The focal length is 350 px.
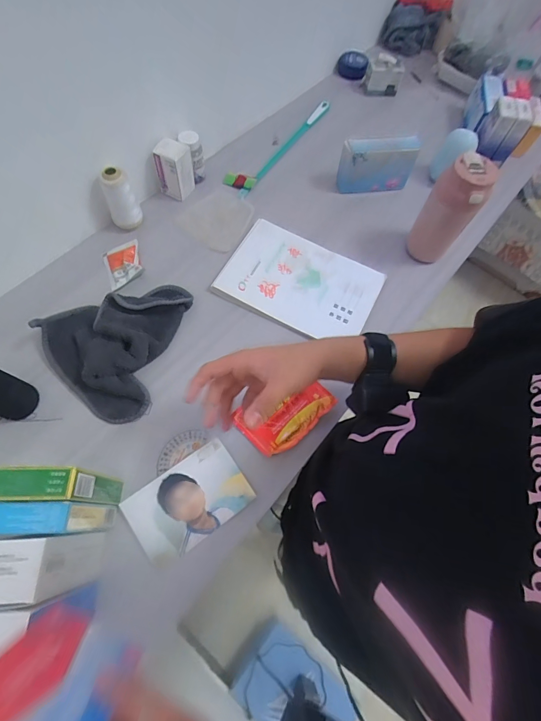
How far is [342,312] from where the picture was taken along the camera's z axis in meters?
0.590

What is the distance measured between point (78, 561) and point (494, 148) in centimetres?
99.7

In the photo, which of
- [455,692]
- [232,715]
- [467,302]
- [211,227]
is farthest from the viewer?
[467,302]

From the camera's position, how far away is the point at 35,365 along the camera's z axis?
53.1cm

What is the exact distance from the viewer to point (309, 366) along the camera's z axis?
0.380 m

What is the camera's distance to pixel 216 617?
108.9cm

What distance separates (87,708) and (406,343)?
1.317 feet

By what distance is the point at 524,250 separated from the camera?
5.011 ft

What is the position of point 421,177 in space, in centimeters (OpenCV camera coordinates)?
(34.2, -41.4, 79.4)

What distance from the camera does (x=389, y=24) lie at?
0.921 m

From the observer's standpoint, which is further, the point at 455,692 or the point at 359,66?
the point at 359,66

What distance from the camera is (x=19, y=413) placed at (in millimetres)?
491

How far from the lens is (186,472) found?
478 millimetres

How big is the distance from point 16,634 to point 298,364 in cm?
33.5

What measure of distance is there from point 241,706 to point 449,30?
6.299ft

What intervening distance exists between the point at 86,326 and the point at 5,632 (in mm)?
373

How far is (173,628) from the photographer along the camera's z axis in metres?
1.052

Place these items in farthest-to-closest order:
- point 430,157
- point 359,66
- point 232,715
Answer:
1. point 232,715
2. point 359,66
3. point 430,157

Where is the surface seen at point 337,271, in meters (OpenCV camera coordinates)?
(0.120, -0.159, 0.630)

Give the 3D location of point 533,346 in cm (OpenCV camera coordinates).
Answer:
(25.3, -1.3, 33.7)

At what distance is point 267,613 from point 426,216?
1209mm

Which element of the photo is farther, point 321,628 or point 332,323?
point 332,323

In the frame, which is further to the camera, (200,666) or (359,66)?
(200,666)
